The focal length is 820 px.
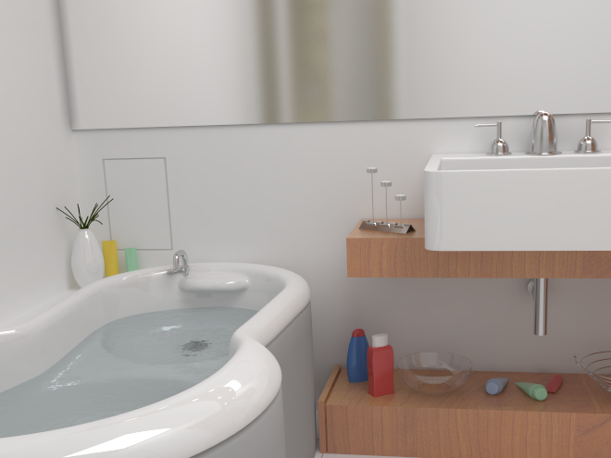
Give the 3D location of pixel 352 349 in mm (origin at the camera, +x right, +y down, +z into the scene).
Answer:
(158, 407, 2755)

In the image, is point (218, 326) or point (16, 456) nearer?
point (16, 456)

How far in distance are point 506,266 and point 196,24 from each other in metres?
1.31

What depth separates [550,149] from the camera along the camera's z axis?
2.56 meters

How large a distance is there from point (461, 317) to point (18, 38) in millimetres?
1714

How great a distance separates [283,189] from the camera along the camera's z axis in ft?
9.40

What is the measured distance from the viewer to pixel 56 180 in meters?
2.86

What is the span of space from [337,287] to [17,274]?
3.49ft

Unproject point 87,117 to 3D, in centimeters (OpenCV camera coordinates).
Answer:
(-77, -39, 295)

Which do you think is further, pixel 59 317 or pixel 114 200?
pixel 114 200

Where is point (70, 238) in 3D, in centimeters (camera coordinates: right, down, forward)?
(-84, 3, 294)

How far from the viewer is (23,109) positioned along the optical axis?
266 cm

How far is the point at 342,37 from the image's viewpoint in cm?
273

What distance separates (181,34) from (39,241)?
2.77ft

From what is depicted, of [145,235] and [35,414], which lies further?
[145,235]

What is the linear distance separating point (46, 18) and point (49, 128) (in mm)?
364

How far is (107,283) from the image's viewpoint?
106 inches

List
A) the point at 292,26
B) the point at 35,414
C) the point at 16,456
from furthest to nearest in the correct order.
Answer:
the point at 292,26
the point at 35,414
the point at 16,456

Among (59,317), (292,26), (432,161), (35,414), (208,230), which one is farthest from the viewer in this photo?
(208,230)

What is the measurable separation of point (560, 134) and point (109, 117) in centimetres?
154

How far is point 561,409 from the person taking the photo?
247 cm

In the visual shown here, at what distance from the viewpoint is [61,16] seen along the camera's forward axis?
290 cm

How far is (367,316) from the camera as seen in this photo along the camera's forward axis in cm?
288
